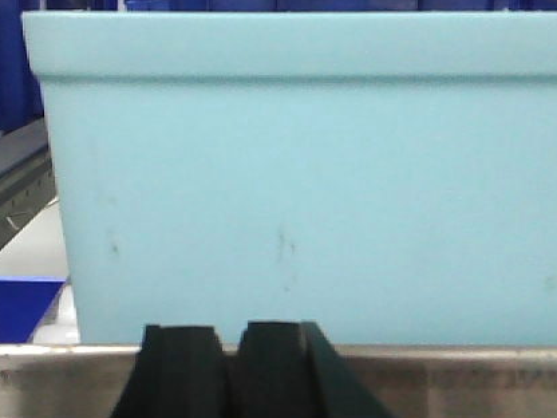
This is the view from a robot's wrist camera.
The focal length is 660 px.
The Euclidean distance from the pale blue bin @ [360, 170] to pixel [457, 184] measures 0.032 metres.
The scene depth at the pale blue bin @ [360, 170] is 0.217 metres.
The distance from the camera to pixel [103, 379] is 0.218 metres.
